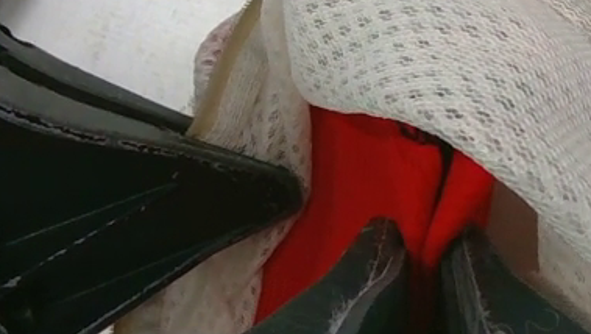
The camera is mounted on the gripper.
Input: what's the gap in depth from the spot at pixel [417, 298] to the spot at pixel [66, 228]
A rough figure will do.
Output: About 5 cm.
Input: Order the spot at pixel [468, 283] and the spot at pixel [428, 192] by distance to the camera: which is closest?
Output: That's the spot at pixel [468, 283].
Input: Which one's further back, the spot at pixel [195, 135] or the spot at pixel [541, 230]?
Output: It would be the spot at pixel [195, 135].
